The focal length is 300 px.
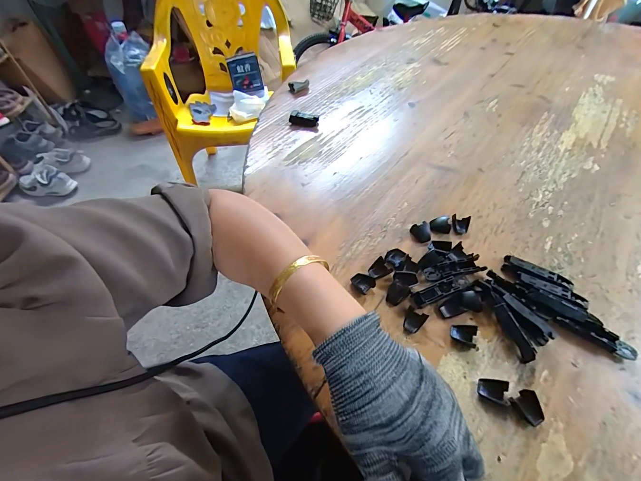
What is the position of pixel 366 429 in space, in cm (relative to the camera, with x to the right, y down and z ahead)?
(2.6, 10.5, 16.5)

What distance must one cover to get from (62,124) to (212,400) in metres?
2.44

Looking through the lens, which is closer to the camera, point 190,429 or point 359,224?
point 190,429

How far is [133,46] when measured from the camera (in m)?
1.77

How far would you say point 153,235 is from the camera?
0.745 ft

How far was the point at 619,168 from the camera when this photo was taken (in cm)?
42.4

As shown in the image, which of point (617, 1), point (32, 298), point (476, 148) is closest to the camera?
point (32, 298)

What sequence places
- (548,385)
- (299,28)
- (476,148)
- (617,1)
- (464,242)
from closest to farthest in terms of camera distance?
(548,385) → (464,242) → (476,148) → (617,1) → (299,28)

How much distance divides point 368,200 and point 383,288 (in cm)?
12.7

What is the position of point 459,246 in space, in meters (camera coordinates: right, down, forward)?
(0.154, 0.007, 0.328)

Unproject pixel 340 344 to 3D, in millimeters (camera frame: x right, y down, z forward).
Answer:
(12, 64, 183)

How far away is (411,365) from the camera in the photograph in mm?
189

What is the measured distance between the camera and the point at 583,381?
0.25m

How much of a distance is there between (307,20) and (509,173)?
2.18 meters

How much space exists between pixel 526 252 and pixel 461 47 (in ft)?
1.93

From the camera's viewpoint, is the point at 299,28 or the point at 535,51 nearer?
the point at 535,51

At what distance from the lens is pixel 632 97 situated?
0.54 meters

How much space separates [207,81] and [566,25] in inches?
58.82

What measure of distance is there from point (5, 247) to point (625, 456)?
0.42 meters

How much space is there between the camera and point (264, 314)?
1137 mm

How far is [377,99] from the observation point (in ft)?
1.75

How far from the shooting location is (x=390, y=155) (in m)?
0.43

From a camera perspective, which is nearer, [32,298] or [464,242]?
[32,298]
